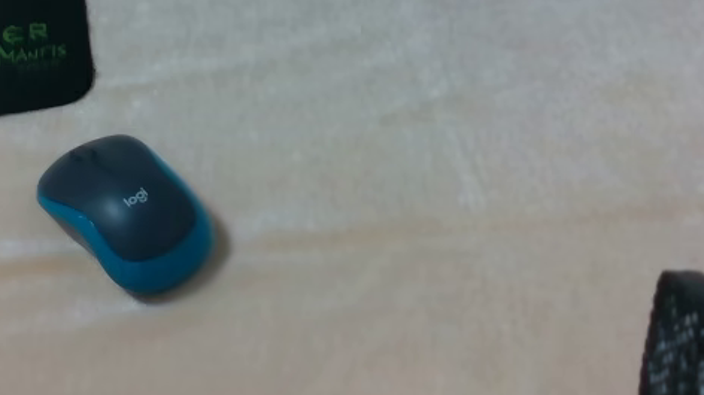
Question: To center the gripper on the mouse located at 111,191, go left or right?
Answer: Left

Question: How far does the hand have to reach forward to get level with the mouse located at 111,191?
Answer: 261mm

